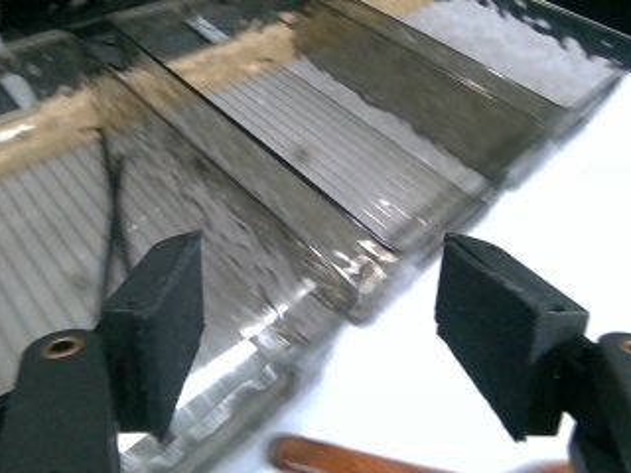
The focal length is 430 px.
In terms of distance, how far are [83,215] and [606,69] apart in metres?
0.437

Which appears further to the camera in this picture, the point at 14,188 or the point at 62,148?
the point at 62,148

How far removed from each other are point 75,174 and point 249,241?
153mm

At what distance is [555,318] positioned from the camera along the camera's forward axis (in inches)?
2.76

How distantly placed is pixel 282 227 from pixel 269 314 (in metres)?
0.073

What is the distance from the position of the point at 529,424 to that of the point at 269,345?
0.571ft

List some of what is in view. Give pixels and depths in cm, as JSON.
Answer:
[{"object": "thin dark stick", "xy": [115, 211], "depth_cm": 27.4}]

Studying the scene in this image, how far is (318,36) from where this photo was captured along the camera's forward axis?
0.370 m

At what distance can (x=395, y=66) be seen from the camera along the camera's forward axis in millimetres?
327

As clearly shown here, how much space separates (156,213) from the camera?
278 mm

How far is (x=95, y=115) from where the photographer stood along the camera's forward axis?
306 mm

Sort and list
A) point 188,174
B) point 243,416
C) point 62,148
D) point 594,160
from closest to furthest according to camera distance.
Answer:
point 243,416, point 188,174, point 62,148, point 594,160

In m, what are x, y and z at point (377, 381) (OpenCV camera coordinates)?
(0.033, 0.080, 0.238)

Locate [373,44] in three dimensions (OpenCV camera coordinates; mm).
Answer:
(44, -147, 331)

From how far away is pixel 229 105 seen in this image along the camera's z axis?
0.364 m

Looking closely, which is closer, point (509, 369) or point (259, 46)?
point (509, 369)

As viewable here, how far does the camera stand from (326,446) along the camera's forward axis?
0.209m

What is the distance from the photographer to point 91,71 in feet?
0.898
